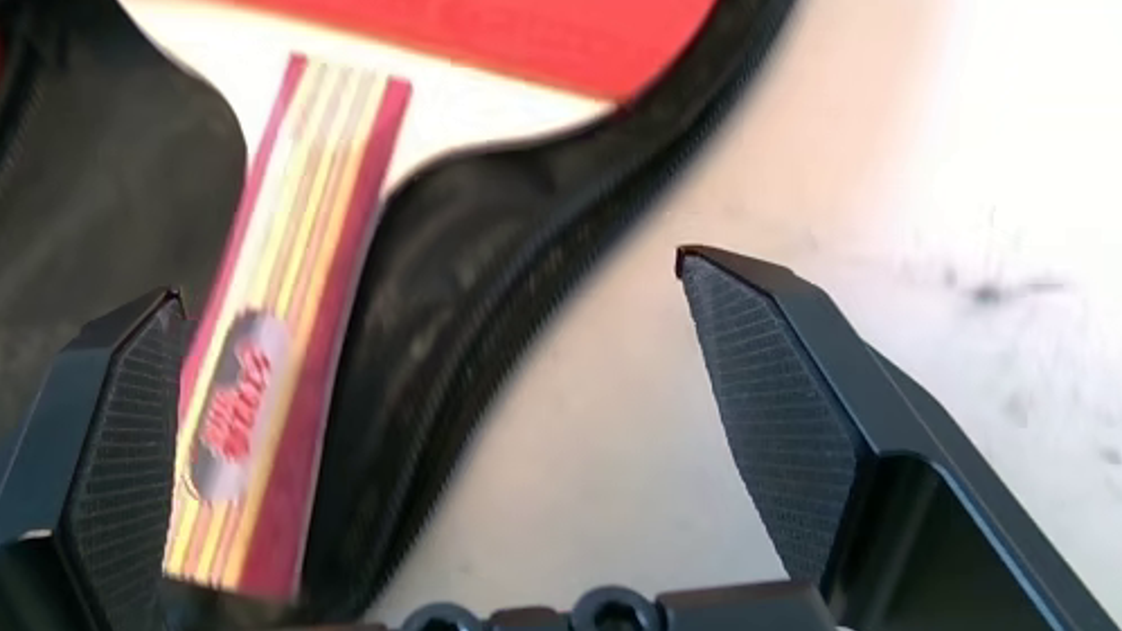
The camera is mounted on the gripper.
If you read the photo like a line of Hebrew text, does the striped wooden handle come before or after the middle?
after
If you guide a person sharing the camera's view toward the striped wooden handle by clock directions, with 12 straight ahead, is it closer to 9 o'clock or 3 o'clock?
9 o'clock
